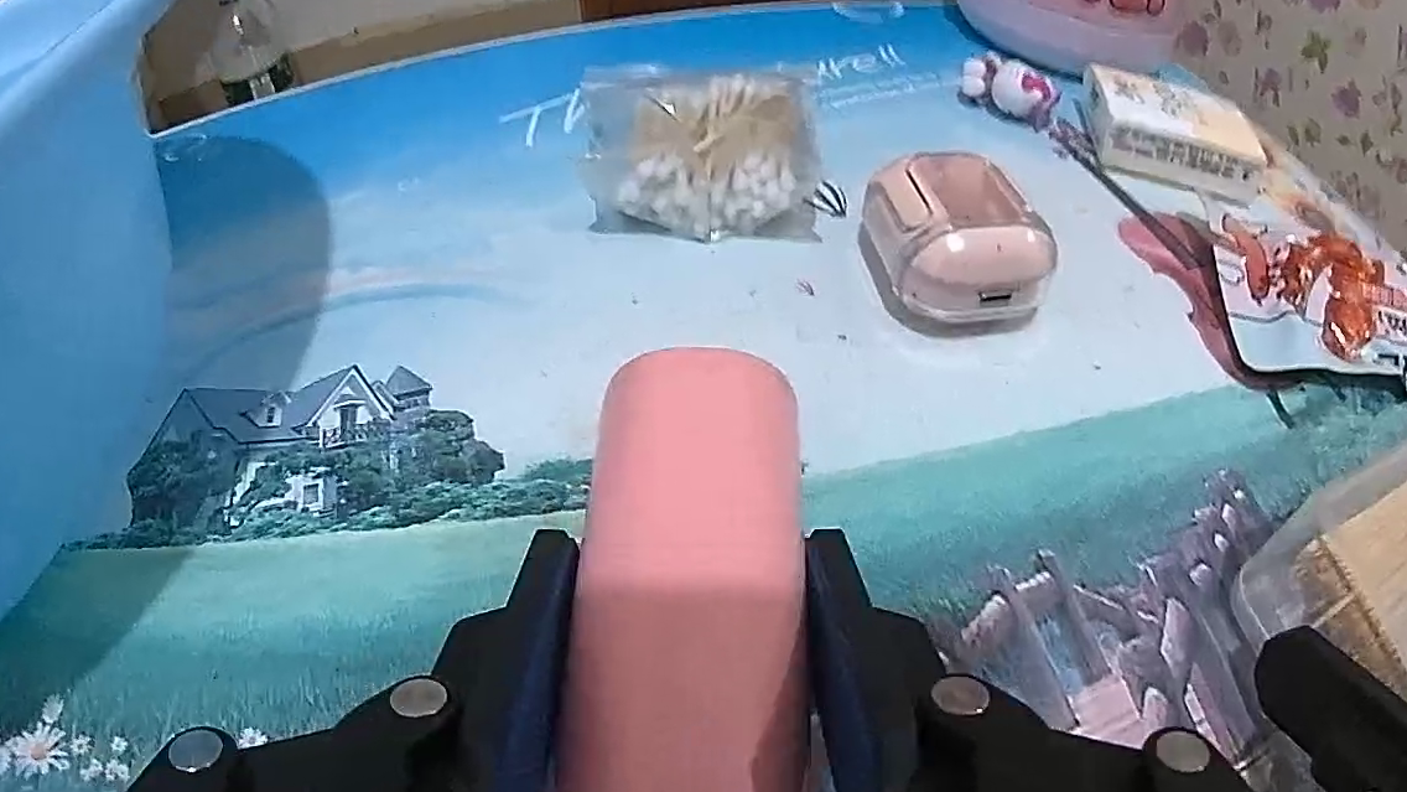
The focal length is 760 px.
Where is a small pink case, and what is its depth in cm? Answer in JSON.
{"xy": [680, 755], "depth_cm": 8.5}
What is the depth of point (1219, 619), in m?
0.113
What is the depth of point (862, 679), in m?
0.081
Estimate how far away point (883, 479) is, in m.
0.140
